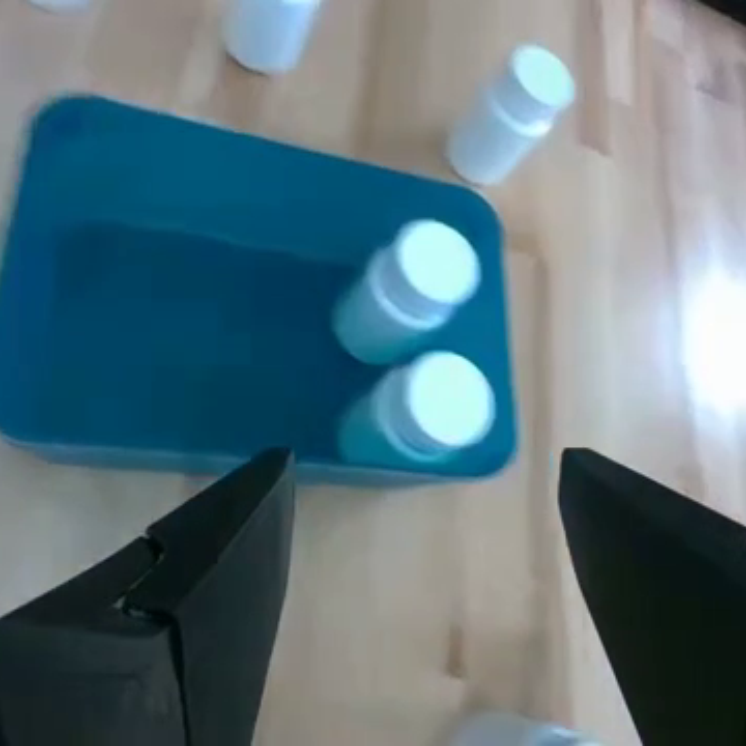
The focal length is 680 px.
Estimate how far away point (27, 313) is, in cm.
25.1
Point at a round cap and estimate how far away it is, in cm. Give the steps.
Pixel: (533, 90)
Edges: (508, 60), (559, 111)
Apparent size = sqrt((559 - 508)^2 + (111 - 60)^2) = 72 px
Real size ≈ 3.5 cm
Depth = focal length * real size / apparent size = 680 * 3.5 / 72 = 33.1 cm
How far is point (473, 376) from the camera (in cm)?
25.5
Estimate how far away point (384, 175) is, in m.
0.281
